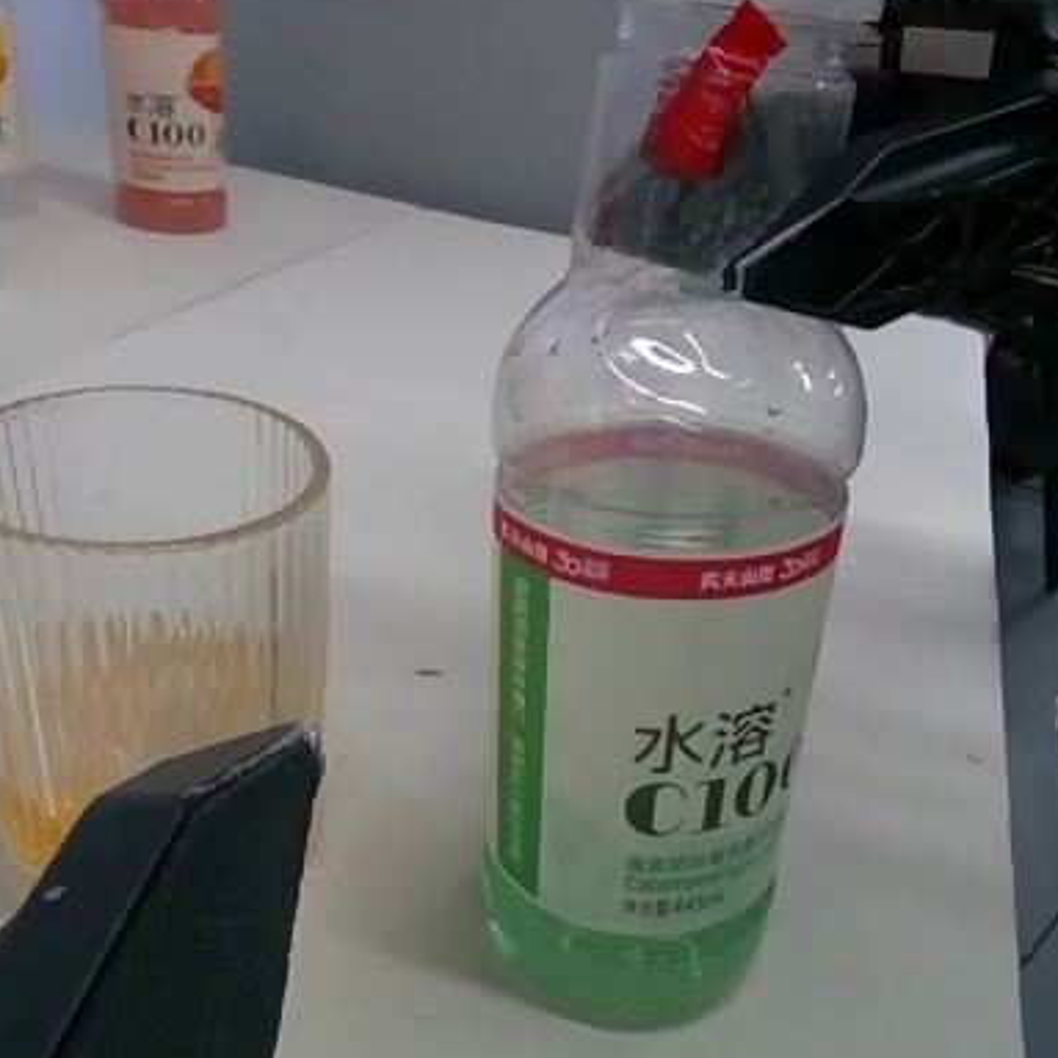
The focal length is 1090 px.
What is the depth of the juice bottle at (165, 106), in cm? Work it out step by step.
True size ≈ 6.1 cm
Edges: (109, 109), (222, 105)
Size in pixels = sqrt((222 - 109)^2 + (109 - 105)^2) = 113 px
Distance = focal length * true size / size in pixels = 1090 * 6.1 / 113 = 58.8 cm
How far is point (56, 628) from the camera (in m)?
0.181
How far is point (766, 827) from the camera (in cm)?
21.1
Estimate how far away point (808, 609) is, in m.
0.188
